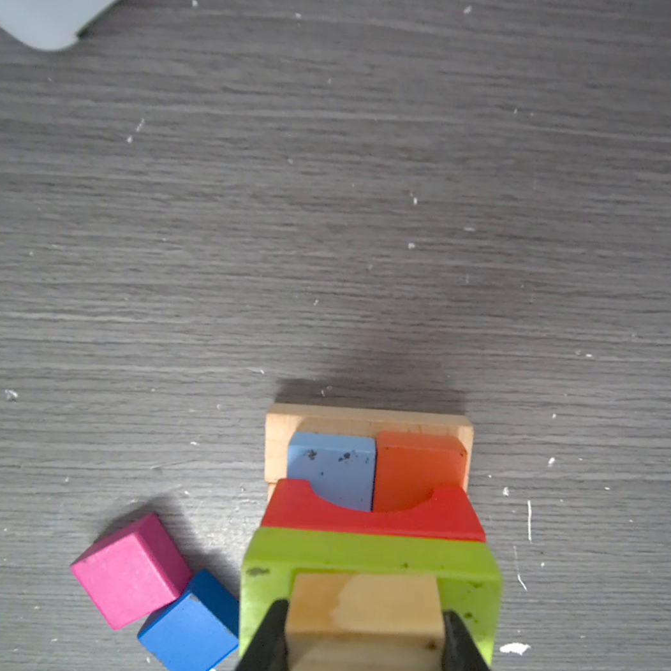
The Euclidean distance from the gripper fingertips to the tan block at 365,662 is 1.3 cm.
